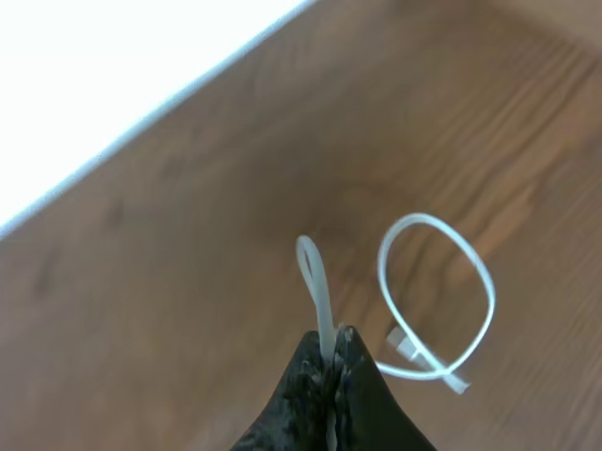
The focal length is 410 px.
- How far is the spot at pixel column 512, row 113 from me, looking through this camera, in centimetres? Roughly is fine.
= 38
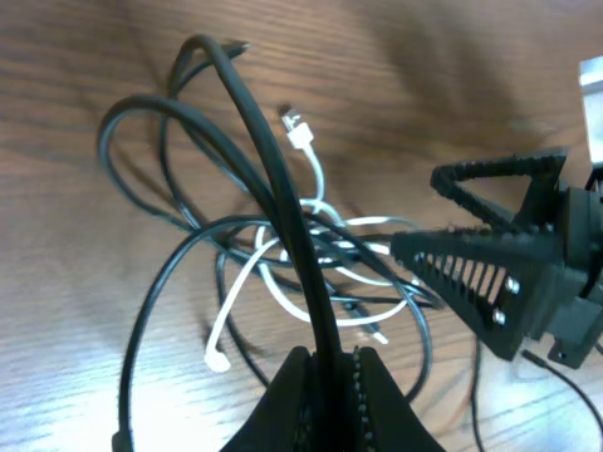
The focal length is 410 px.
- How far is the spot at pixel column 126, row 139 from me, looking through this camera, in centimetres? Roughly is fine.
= 25
